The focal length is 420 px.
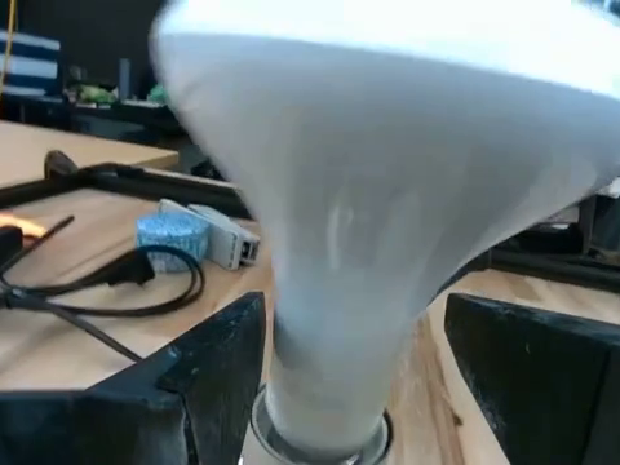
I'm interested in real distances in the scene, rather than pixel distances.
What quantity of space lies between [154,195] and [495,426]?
538mm

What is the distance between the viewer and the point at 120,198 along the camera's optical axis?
0.548m

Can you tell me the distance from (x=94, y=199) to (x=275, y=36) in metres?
0.531

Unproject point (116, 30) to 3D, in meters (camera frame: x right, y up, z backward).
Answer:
(-1.073, 1.123, -2.303)

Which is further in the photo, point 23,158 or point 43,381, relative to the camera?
point 23,158

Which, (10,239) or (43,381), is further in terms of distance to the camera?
(10,239)

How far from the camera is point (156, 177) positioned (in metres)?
0.598

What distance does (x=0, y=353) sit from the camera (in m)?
0.234

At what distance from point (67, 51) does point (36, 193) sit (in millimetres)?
2277

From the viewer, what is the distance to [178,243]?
13.85 inches

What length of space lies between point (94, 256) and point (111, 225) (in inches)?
3.27

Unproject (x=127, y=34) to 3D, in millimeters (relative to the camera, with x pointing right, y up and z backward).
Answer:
(-1021, 1107, -2317)

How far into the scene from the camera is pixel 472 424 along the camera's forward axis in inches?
9.81

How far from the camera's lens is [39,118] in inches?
81.74

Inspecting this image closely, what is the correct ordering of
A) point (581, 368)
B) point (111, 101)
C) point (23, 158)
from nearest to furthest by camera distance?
point (581, 368)
point (23, 158)
point (111, 101)

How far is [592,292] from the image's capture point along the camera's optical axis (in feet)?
1.581

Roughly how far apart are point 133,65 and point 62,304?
95.84 inches

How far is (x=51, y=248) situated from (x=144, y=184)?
0.724 feet

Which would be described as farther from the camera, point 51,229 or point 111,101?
point 111,101

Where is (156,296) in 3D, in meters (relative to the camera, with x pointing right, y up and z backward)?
(-0.120, -0.050, -0.324)

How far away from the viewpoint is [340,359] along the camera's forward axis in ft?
0.344

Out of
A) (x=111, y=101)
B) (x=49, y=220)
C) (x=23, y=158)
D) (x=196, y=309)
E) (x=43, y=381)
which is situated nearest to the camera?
(x=43, y=381)

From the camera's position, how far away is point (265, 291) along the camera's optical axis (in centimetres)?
35.8
